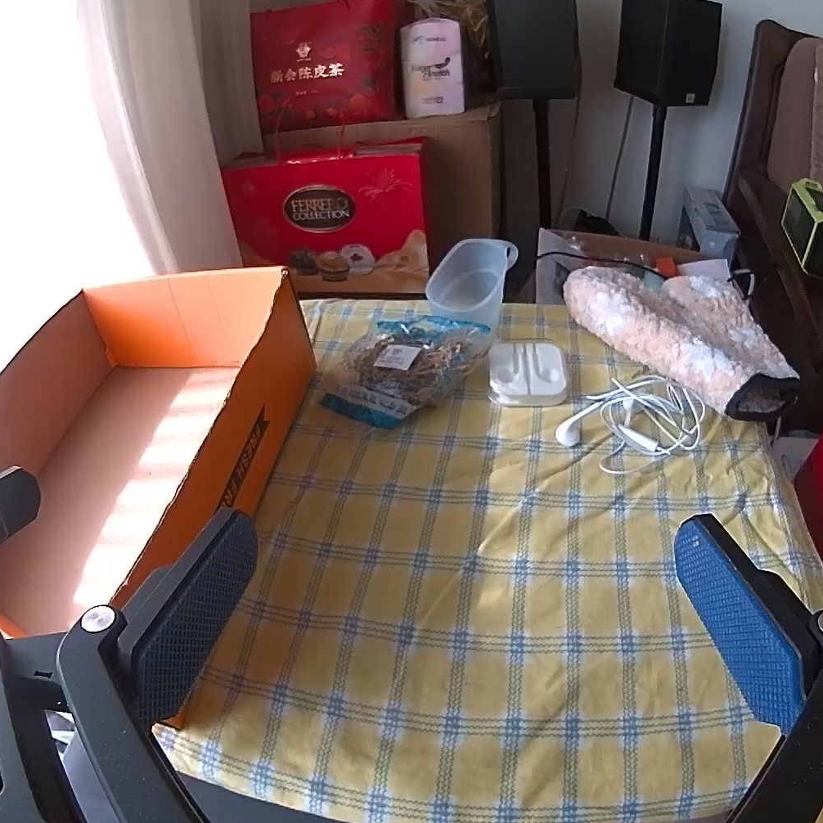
- In terms of the image's left and right, which way does the green radio go to reach the fluffy pink slipper?
= left
- If the robot picked up the white earphone case at (527, 375), would it need to carry it left or right to reach the green radio?
= right
- If someone dragged the green radio to the fluffy pink slipper, would that drag bring the object closer to the camera or farther from it?
= closer
- Assess: is the white earphone case at (527, 375) narrow enough for a finger spread of 10 cm? (yes/no)
= Yes
- Please state whether the white earphone case at (527, 375) is down or up from the green radio in the image frame.
= down
